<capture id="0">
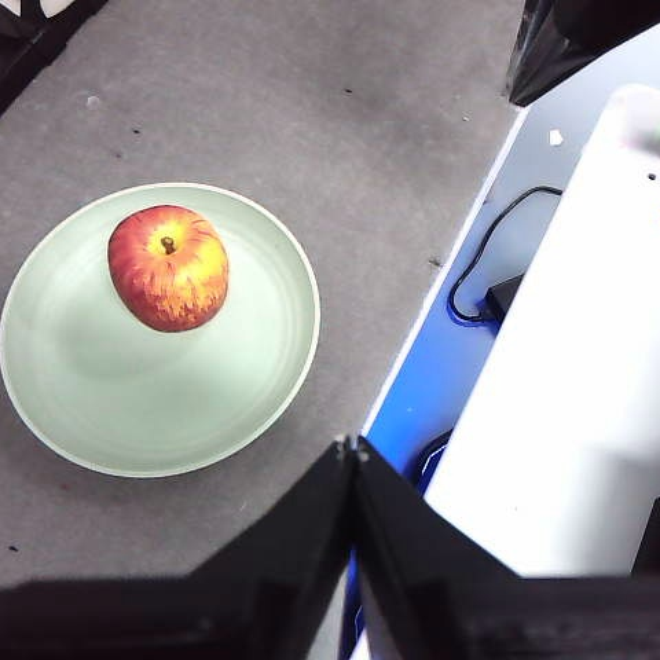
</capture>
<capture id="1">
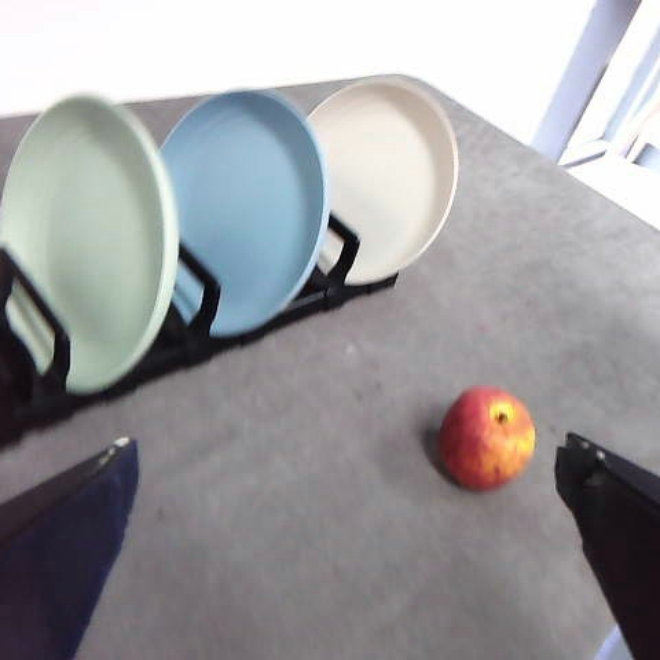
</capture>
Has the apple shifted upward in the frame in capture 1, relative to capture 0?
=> no
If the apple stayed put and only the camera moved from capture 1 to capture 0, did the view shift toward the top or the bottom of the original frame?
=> the bottom
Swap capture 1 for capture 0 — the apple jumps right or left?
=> left
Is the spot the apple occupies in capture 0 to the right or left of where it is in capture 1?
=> left
